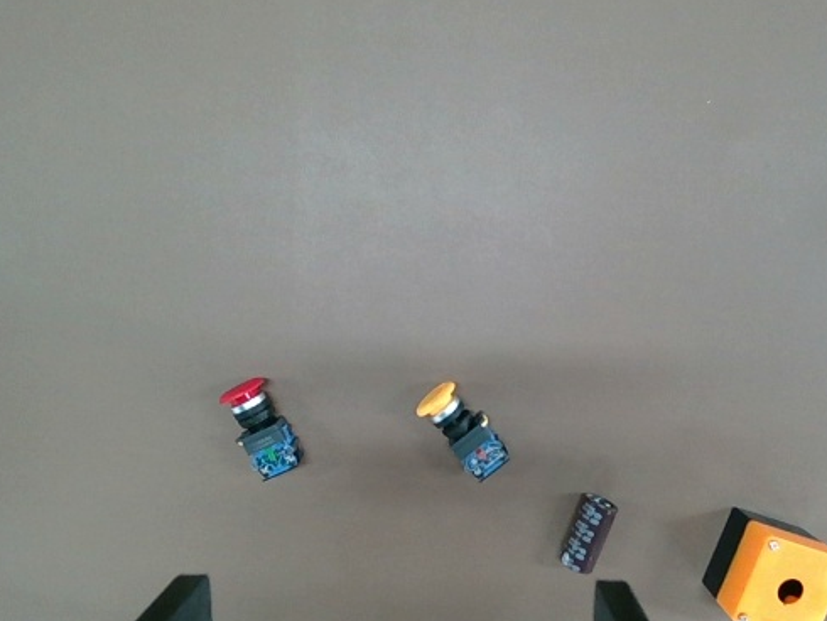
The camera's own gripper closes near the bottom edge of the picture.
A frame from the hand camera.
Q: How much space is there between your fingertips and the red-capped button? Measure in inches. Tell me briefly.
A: Something like 15.1 inches.
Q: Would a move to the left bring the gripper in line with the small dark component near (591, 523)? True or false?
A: false
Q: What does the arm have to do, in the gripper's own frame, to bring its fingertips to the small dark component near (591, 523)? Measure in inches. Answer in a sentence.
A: You'd move 5.1 inches right, 4.8 inches down and 14.4 inches forward.
